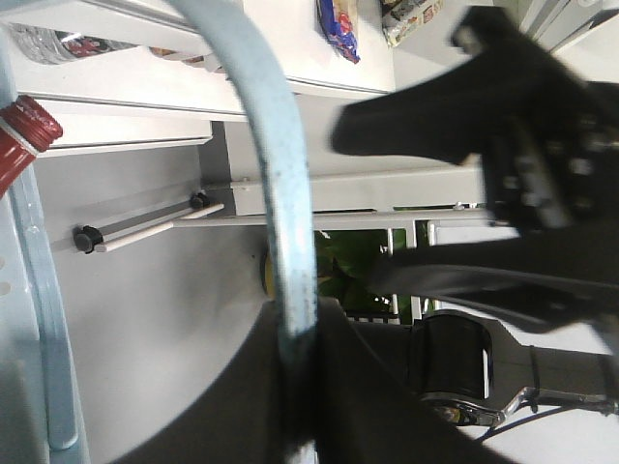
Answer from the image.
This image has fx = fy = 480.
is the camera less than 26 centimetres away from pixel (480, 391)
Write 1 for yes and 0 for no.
0

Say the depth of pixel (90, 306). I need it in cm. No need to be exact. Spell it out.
One hundred nineteen centimetres.

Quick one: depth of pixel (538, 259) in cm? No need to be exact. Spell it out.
Fourteen centimetres.

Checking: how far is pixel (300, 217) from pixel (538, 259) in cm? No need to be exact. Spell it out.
Nine centimetres.

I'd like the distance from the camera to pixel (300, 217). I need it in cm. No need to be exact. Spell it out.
Nine centimetres.

